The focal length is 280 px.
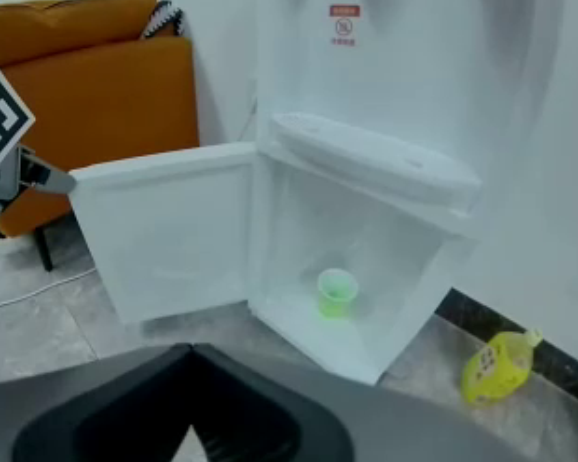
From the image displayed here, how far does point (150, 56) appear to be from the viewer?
58.1cm

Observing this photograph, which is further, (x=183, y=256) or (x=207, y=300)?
(x=207, y=300)

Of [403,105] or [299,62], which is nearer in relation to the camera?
[403,105]

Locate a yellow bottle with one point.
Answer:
(496, 367)

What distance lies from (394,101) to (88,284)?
0.737 metres

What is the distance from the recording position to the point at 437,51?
0.767 ft

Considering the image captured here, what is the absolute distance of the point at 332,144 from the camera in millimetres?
282

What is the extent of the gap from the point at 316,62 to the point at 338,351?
0.474 metres

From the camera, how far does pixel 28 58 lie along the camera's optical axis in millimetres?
348

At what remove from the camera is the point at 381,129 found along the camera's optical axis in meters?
0.305

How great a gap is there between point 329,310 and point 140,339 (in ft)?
1.277

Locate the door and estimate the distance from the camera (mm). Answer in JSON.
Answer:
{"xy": [168, 233], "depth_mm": 390}

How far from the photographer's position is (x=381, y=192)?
305 mm

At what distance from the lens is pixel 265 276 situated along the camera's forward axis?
0.547 meters

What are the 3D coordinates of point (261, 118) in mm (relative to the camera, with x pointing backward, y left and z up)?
(-351, 30, 146)

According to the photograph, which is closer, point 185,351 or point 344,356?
point 185,351

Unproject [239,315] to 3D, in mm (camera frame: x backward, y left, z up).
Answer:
(-620, 104, -192)

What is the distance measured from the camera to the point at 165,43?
0.610 meters

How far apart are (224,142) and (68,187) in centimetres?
60.6
